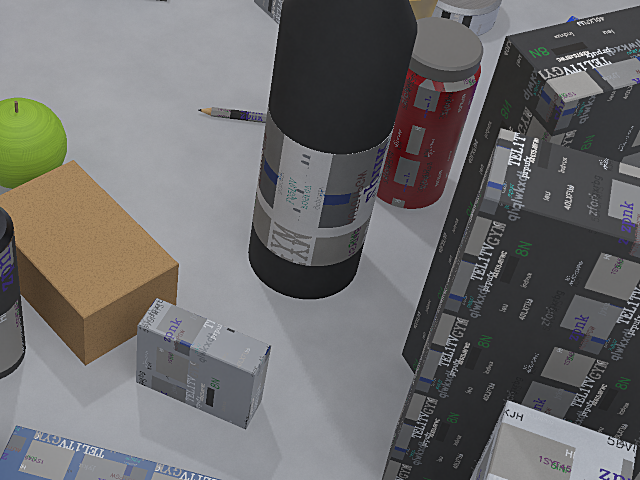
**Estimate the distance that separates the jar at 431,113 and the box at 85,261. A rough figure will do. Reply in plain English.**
The distance is about 280 mm.

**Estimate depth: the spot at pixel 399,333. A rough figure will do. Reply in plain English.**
Approximately 840 mm.

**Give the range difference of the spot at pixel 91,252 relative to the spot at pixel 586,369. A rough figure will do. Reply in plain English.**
179 mm farther.

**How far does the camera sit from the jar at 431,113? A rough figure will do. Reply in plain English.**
About 842 mm.

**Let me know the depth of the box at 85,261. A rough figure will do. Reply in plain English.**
773 mm, roughly.

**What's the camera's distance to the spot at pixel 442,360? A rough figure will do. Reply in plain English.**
It's roughly 627 mm from the lens.

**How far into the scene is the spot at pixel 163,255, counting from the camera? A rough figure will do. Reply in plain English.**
Depth: 786 mm.

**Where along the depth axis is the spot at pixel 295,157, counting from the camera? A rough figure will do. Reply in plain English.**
The spot at pixel 295,157 sits about 746 mm away.

